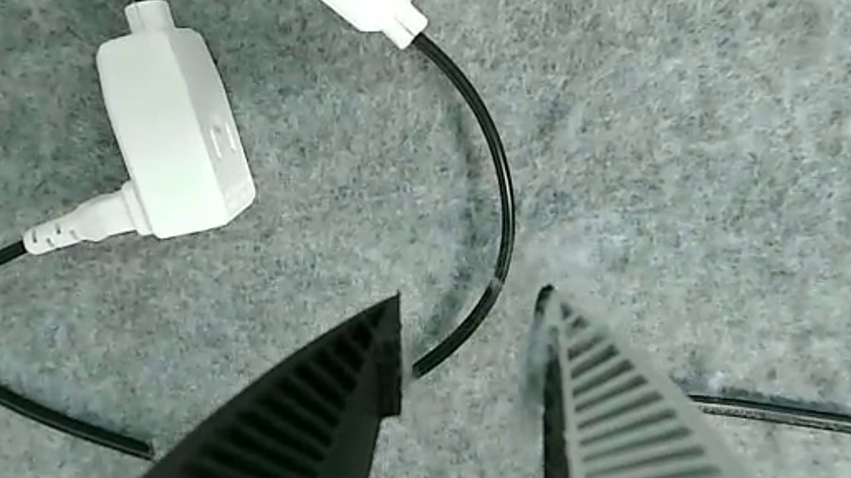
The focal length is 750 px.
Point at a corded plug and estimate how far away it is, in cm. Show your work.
Pixel: (191, 182)
Edge pixels: (117, 38), (141, 233)
Span in pixels = √((141 − 117)² + (233 − 38)²) = 196 px
Actual span ≈ 4.6 cm
Depth = focal length × actual span / span in pixels = 750 × 4.6 / 196 = 17.6 cm
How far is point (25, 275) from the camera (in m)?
0.22
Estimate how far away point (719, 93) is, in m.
0.18
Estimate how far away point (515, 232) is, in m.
0.20
